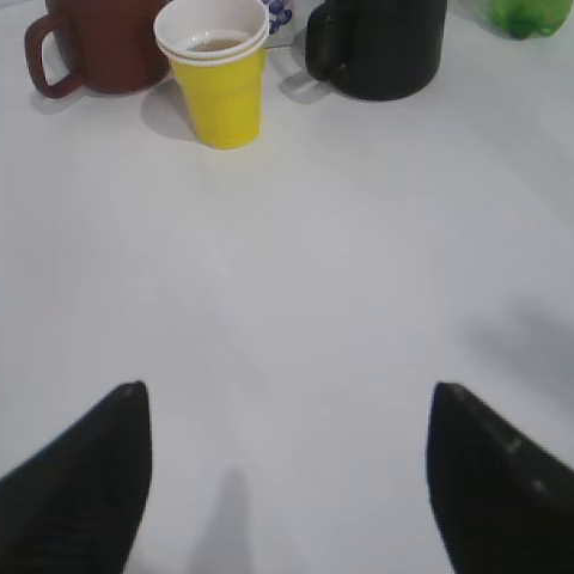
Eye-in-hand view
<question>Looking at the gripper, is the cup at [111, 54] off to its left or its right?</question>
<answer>left</answer>
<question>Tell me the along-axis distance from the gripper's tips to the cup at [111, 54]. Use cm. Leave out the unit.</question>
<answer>35.3</answer>
